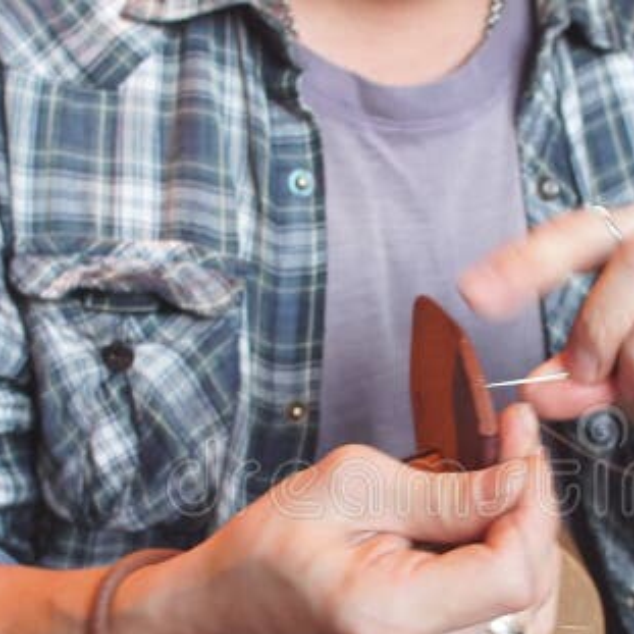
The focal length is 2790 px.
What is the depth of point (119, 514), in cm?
138.7
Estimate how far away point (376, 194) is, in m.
1.409
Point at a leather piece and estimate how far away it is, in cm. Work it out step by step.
Pixel: (449, 394)
Opposite edges: (427, 296), (467, 469)
Size in the image = √((467 - 427)² + (469 - 296)²) = 178 px
Actual size ≈ 7.5 cm
Depth = focal length × actual size / size in the image = 2790 × 7.5 / 178 = 117.6 cm
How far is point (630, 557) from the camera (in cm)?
144.0
